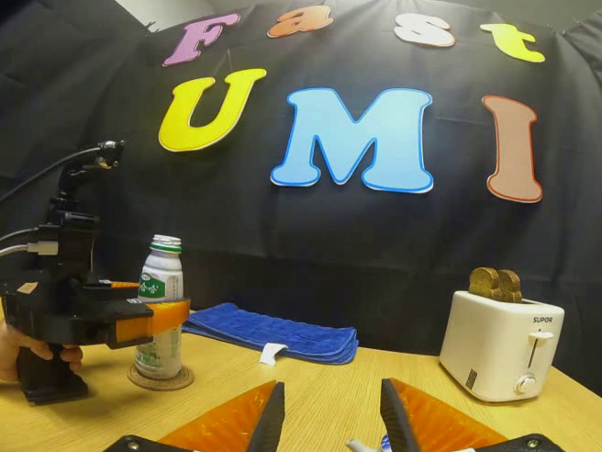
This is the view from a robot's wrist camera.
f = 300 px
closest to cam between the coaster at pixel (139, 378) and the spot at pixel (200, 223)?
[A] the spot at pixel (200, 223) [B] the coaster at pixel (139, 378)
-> [B] the coaster at pixel (139, 378)
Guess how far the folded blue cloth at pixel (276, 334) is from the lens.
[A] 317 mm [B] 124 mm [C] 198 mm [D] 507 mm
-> [D] 507 mm
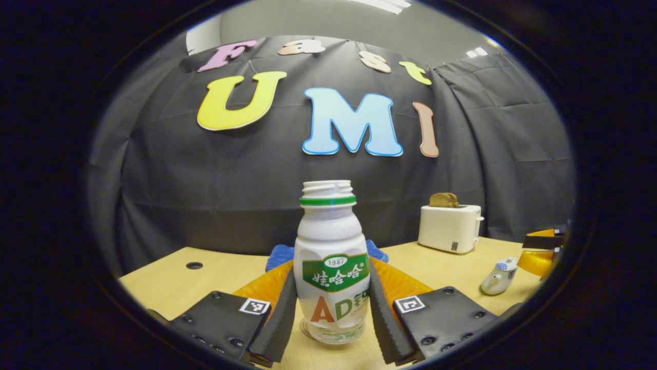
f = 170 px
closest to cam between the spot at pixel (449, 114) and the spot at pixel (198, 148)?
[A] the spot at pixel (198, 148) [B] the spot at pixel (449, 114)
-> [A] the spot at pixel (198, 148)
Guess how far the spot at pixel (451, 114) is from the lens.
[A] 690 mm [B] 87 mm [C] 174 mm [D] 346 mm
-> [A] 690 mm
